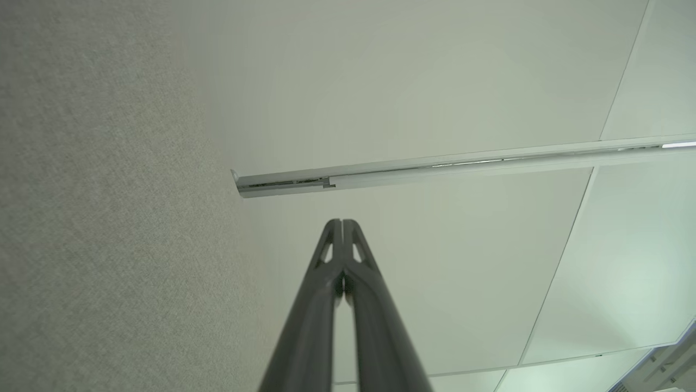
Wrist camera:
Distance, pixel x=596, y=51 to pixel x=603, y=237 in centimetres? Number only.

62.2

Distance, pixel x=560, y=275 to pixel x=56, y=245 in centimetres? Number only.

128.8

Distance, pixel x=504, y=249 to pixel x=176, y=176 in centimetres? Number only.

97.0

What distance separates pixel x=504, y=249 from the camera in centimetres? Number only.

90.3

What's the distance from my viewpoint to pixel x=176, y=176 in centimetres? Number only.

24.9

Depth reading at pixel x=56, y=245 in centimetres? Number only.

13.4

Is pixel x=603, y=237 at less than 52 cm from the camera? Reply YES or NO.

NO

